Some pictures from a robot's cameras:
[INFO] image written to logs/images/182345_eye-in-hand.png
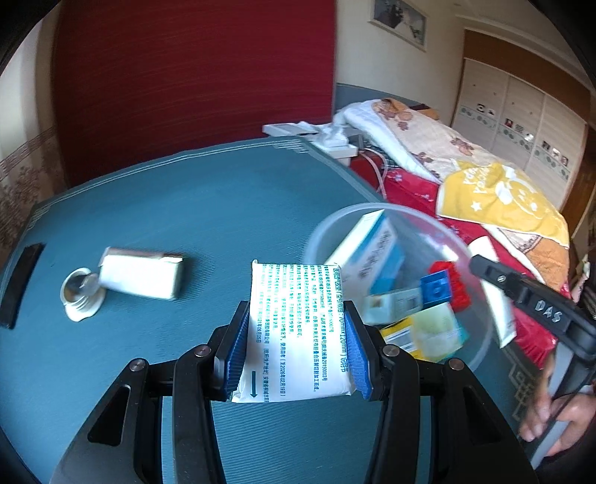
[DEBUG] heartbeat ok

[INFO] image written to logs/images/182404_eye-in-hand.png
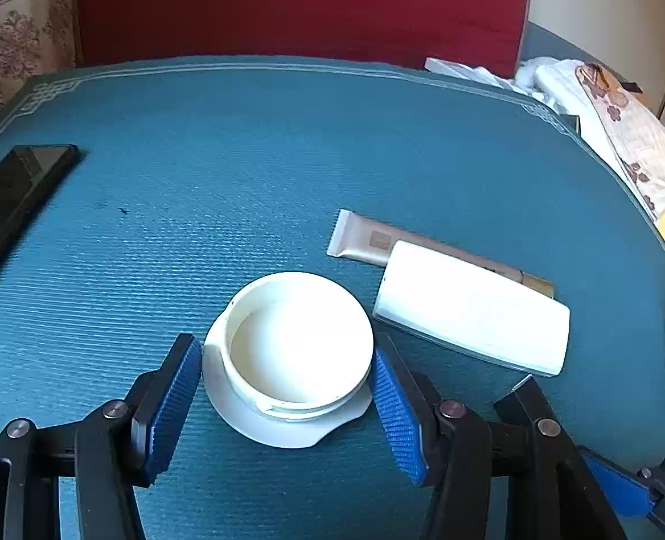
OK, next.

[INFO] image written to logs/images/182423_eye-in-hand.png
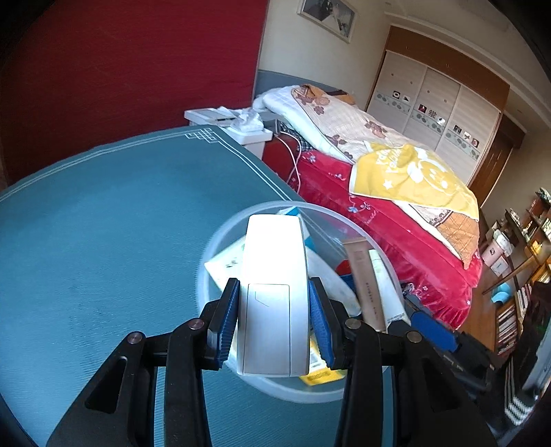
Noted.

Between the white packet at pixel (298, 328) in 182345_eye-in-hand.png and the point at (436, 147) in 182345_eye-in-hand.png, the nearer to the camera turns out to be the white packet at pixel (298, 328) in 182345_eye-in-hand.png.
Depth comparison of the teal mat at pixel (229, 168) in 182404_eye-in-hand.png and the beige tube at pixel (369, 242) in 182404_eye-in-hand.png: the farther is the teal mat.
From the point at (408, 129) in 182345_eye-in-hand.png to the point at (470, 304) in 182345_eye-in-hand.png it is 144.6 cm.
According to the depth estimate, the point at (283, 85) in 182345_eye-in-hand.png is 111.9 cm from the camera.
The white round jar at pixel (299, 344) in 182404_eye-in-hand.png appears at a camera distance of 11.6 cm.
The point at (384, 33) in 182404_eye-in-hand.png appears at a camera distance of 98.6 cm.
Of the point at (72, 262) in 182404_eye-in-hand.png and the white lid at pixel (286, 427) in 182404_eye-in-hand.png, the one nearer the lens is the white lid at pixel (286, 427) in 182404_eye-in-hand.png.
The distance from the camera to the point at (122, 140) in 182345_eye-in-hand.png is 78.8 cm.
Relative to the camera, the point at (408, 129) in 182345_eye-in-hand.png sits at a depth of 123.3 cm.
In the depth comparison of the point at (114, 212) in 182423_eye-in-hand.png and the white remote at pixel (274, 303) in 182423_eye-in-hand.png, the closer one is the white remote at pixel (274, 303) in 182423_eye-in-hand.png.
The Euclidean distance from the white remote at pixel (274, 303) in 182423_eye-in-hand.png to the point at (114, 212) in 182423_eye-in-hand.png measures 26.1 cm.
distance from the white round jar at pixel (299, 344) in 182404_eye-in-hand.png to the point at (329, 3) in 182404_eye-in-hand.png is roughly 112.3 cm
